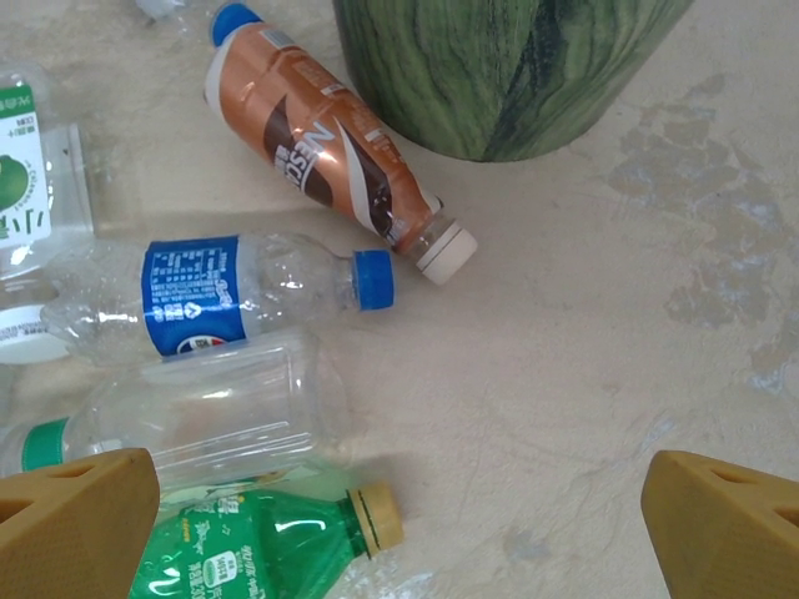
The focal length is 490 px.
From the camera's view, would pushing the blue-labelled bottle at x=200, y=295 on its left side make it slide toward the green cap at x=45, y=444? no
Would sliding the blue-labelled bottle at x=200, y=295 rightward in the image start closing the horizontal gap to the yellow cap at x=377, y=517? yes
If the yellow cap at x=377, y=517's image x-coordinate (increasing rightward) were mistakenly reported using the green cap at x=45, y=444's, would the value be too large or too small? too small
